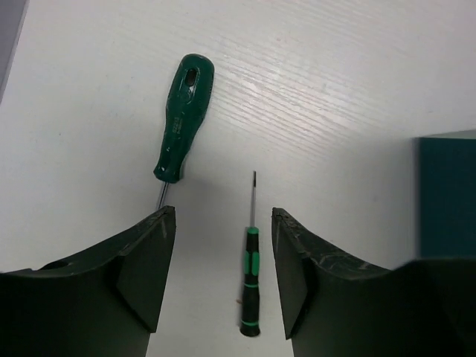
- distance from fingertips to the screwdriver at 192,85? Use a full sentence.
- The separation between the fingertips and the screwdriver at 192,85 measures 0.107 metres.
